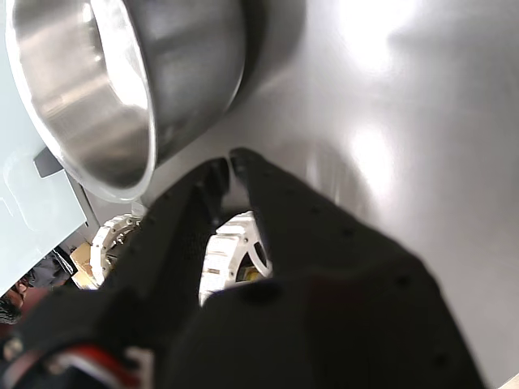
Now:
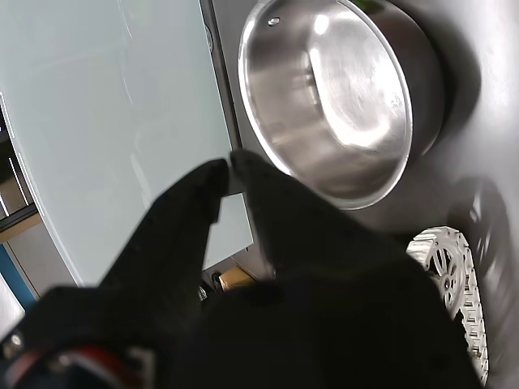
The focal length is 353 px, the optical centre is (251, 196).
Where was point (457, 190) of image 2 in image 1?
[281, 157]
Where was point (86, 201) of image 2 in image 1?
out of view
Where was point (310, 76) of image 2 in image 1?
[93, 28]
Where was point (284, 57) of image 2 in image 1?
[59, 14]
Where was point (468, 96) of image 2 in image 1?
[286, 26]
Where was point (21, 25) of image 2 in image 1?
out of view
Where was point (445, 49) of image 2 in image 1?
out of view
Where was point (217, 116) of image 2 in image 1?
hidden
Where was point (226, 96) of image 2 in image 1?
hidden
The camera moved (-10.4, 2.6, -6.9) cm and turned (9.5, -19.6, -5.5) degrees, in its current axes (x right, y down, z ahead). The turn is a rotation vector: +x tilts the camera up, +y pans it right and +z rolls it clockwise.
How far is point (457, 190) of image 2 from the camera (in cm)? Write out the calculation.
Match in image 1: (281, 157)
Lens distortion: too large to triangulate
Depth ~ 31.1 cm
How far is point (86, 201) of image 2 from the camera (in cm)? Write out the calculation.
Match in image 1: out of view, so can't triangulate
Depth ~ 51.0 cm
